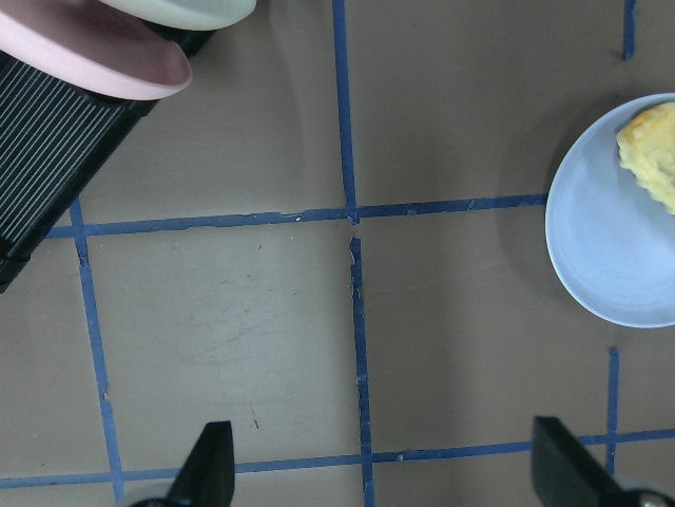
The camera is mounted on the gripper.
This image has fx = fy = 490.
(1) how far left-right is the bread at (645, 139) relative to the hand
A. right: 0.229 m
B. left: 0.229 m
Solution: A
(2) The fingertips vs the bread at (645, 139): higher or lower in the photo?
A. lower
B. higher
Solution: A
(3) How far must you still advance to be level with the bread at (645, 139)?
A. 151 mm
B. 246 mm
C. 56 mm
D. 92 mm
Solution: B
